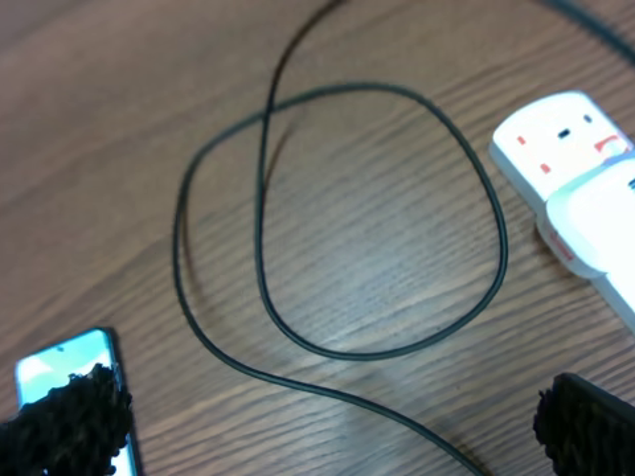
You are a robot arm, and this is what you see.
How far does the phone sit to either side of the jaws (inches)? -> 8.2 in to the left.
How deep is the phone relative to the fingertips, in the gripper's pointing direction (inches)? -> About 6.2 in.
